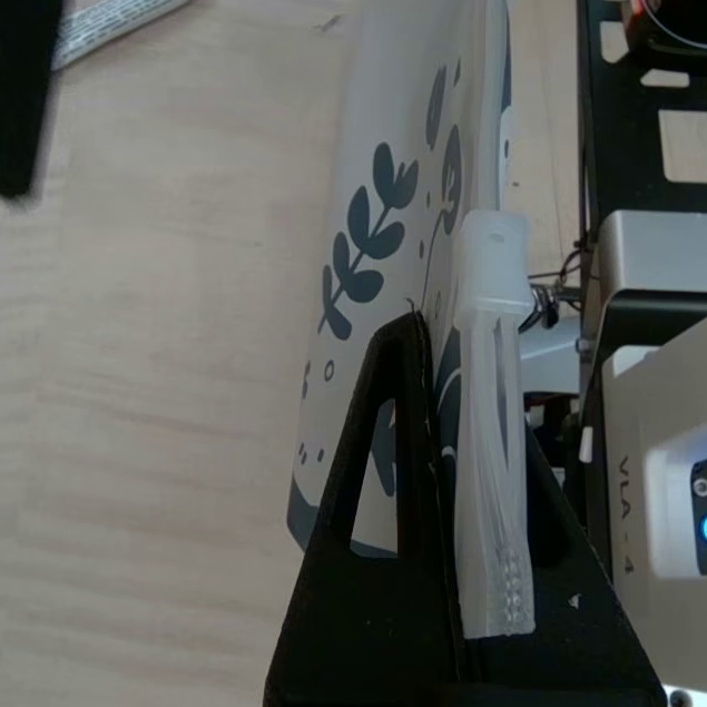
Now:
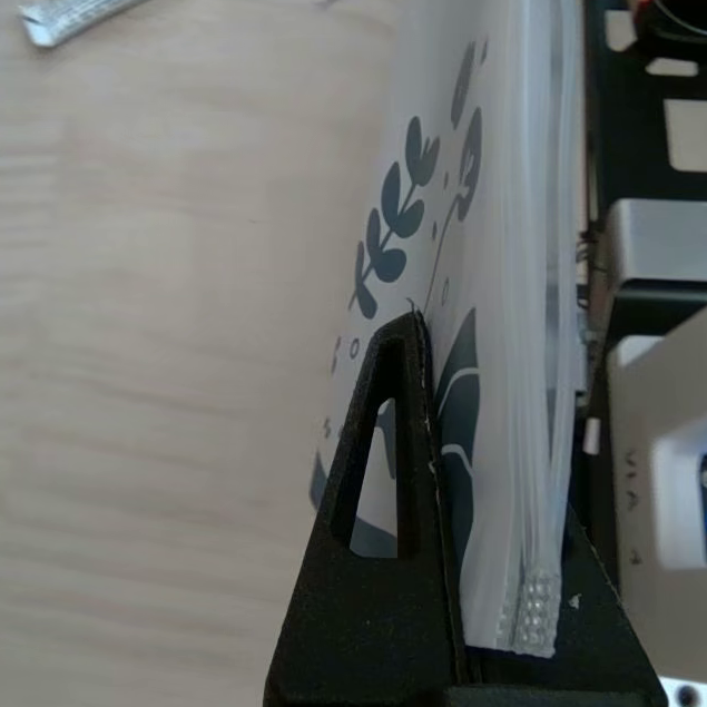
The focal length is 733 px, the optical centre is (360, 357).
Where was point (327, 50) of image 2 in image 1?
[327, 74]
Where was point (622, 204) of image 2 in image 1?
[616, 215]
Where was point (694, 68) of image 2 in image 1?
[687, 79]
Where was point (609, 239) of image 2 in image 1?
[603, 250]
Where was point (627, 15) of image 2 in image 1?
[621, 27]
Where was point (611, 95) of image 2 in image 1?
[605, 107]
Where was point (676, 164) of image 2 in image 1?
[669, 175]
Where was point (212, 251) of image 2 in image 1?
[214, 274]
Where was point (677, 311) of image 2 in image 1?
[671, 321]
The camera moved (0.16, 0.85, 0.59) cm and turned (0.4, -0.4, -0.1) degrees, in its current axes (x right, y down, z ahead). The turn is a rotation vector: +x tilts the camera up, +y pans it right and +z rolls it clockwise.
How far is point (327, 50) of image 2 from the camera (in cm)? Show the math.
Same point in image 1: (327, 74)
Lens distortion: small
Without the rotation = (327, 74) rotated by (-0.4, 0.4, 0.1) degrees = (333, 80)
Disparity in y = 80 − 50 = 30 px
Pixels from centre = 80 − 357 = -277 px
Depth = (focal length × move down − pixels from centre × move ahead) ÷ disparity = (733 × 0.85 − (-277) × 0.59) ÷ 30 = (623.05 − (-163.43)) ÷ 30 = 786.48 ÷ 30 = 26.2 cm
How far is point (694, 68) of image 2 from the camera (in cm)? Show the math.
Same point in image 1: (687, 79)
Lens distortion: small
Without the rotation = (687, 79) rotated by (-0.4, 0.4, 0.1) degrees = (693, 85)
Disparity in y = 85 − 68 = 17 px
Pixels from centre = 85 − 357 = -272 px
Depth = (focal length × move down − pixels from centre × move ahead) ÷ disparity = (733 × 0.85 − (-272) × 0.59) ÷ 17 = (623.05 − (-160.48)) ÷ 17 = 783.53 ÷ 17 = 46.1 cm
